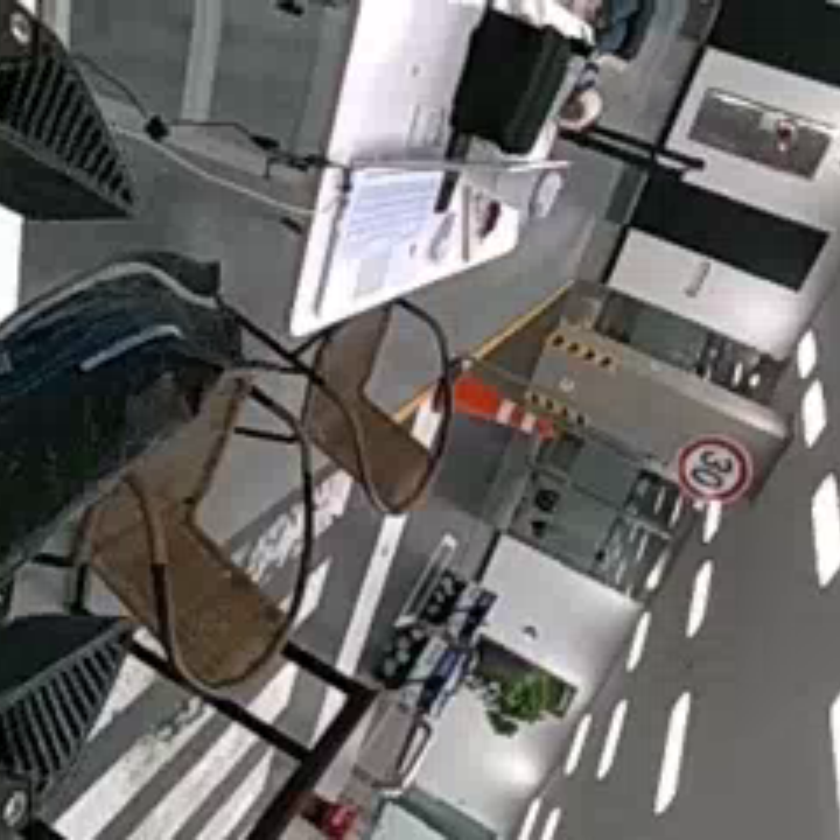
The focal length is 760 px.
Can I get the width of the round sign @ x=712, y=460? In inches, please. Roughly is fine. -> Approx. 17 inches.
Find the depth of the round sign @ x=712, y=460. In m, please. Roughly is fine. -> Approx. 4.94 metres.
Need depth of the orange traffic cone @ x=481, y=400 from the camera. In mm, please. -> Approx. 4931 millimetres.
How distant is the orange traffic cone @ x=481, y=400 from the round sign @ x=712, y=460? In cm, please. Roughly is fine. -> Approx. 156 centimetres.
